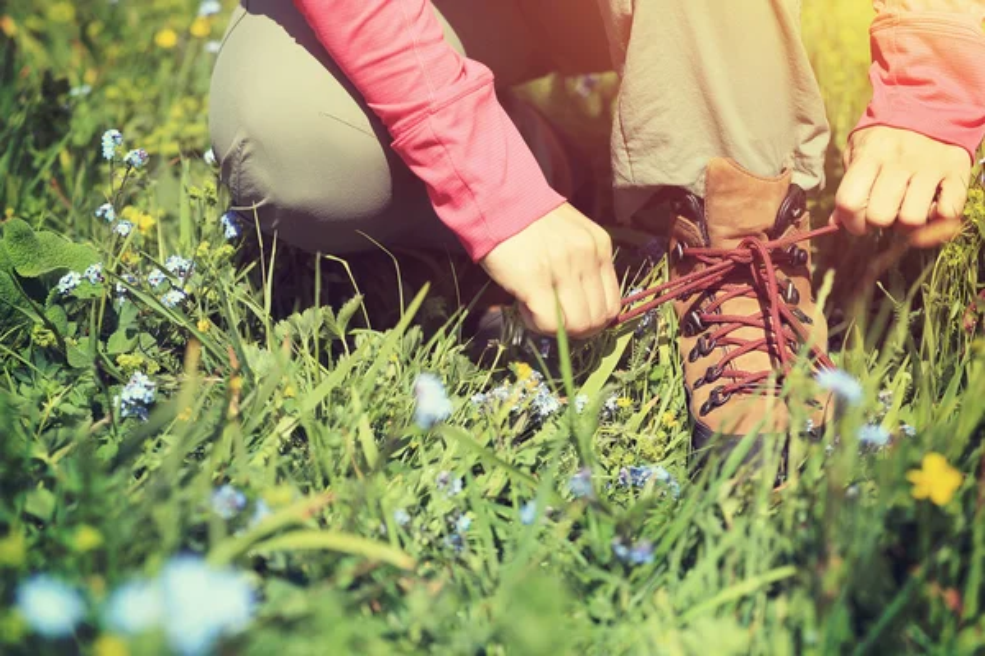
Q1. Find the depth of the green leaf at (337, 545).
A1. roughly 75.2cm

Q2. Distance of the red shoelace at (731, 286) relative to the boot tongue at (741, 202)?
A2. roughly 6.5cm

Q3. Would the boot tongue go between two walls 5cm apart?
A3. no

Q4. Could you tell me the width of the green leaf at (337, 545)?
A4. roughly 0.9cm

